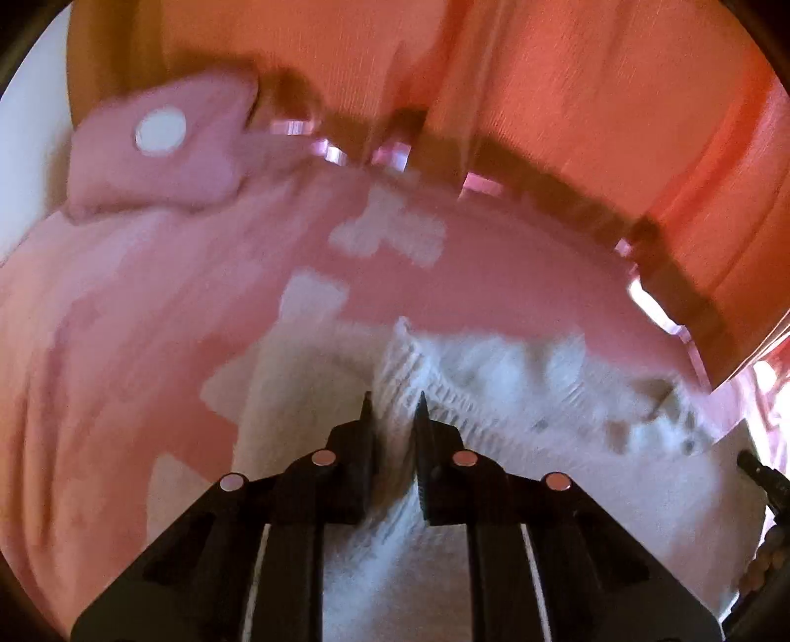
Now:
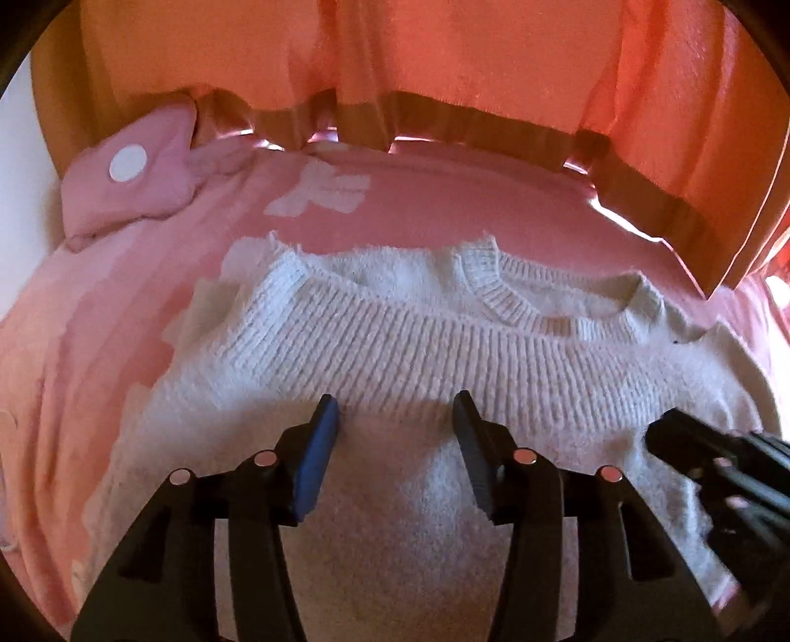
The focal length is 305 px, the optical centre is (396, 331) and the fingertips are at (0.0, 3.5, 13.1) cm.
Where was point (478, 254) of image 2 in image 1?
[568, 353]
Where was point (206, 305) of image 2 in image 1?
[280, 376]
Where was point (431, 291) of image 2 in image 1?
[526, 391]
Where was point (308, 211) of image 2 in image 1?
[381, 252]
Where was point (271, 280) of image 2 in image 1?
[406, 374]
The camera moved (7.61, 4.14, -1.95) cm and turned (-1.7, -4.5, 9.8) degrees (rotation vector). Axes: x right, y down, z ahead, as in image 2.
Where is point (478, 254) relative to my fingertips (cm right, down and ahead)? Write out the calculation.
Same point in image 1: (568, 353)
Lens distortion: too large to triangulate
Estimated depth ≈ 19.8 cm
Right of the camera ≈ 5.6 cm
Down from the camera ≈ -5.3 cm
Offset = (right, down, depth) − fingertips = (5.6, -5.3, 19.8) − (0.0, 3.5, 13.1) = (5.6, -8.8, 6.7) cm
Between the fingers? no
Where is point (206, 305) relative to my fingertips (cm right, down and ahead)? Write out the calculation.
Same point in image 1: (280, 376)
Lens distortion: too large to triangulate
Estimated depth ≈ 15.8 cm
Right of the camera ≈ -11.5 cm
Down from the camera ≈ -1.6 cm
Offset = (right, down, depth) − fingertips = (-11.5, -1.6, 15.8) − (0.0, 3.5, 13.1) = (-11.5, -5.1, 2.7) cm
Between the fingers? no
